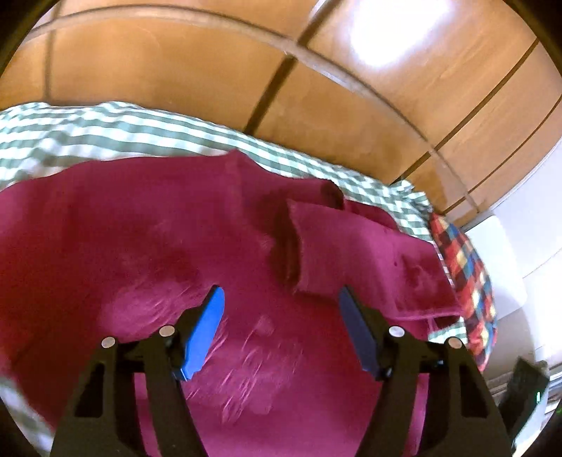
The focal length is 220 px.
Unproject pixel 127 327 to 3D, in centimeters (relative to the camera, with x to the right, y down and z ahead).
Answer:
(-9.1, 5.5, 9.6)

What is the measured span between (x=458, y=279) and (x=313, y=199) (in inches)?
16.57

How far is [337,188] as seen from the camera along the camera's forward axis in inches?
10.62

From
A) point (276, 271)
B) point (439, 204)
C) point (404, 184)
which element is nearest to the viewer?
point (276, 271)

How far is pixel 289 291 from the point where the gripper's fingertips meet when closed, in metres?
0.040

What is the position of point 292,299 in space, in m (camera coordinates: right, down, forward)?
(0.010, 0.051, 0.166)

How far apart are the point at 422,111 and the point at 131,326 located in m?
0.533

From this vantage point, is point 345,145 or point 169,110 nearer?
point 169,110

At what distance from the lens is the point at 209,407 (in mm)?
95

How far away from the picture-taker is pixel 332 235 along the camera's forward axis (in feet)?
0.679

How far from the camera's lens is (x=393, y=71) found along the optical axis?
0.804 feet

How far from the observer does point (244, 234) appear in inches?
6.87

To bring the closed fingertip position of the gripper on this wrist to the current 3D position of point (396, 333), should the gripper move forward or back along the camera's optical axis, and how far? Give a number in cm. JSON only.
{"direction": "back", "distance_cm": 5.9}

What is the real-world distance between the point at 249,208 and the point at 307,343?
125 millimetres

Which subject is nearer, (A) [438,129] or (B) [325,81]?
(B) [325,81]

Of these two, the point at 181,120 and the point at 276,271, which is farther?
the point at 181,120

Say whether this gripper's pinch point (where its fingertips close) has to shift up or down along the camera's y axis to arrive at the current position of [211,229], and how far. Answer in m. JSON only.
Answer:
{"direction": "up", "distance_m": 0.040}

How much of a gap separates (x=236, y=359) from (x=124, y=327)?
75mm

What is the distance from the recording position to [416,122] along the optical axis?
338 millimetres

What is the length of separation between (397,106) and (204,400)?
0.486 metres

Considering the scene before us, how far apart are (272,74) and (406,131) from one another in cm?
29.9

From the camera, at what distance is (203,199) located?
0.166 m

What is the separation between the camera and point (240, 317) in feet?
0.452

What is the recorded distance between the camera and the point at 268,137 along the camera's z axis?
352mm

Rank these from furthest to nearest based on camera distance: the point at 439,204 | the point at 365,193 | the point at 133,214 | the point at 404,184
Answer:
the point at 439,204, the point at 404,184, the point at 365,193, the point at 133,214

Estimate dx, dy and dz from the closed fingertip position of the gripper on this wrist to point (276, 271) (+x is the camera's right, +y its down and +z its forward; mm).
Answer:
(-2, -6, 42)

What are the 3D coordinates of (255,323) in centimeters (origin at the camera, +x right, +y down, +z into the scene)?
(-1.7, 6.1, 14.1)
